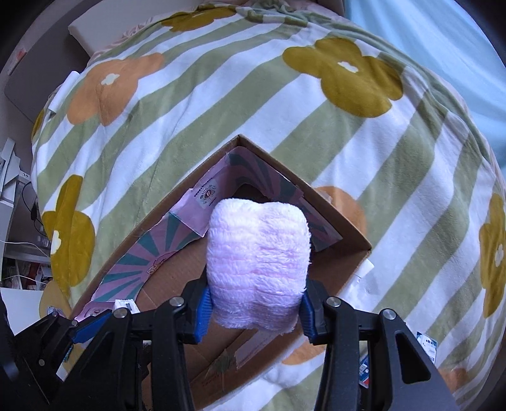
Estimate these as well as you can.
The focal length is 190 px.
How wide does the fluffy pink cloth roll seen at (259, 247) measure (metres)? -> 0.048 metres
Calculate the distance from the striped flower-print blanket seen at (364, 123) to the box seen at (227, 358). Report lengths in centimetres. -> 37.8 centimetres
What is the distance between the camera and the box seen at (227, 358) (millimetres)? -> 172 millimetres
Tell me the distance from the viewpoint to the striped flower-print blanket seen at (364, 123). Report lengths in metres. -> 0.247 metres
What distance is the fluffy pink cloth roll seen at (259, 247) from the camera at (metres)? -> 0.087 metres
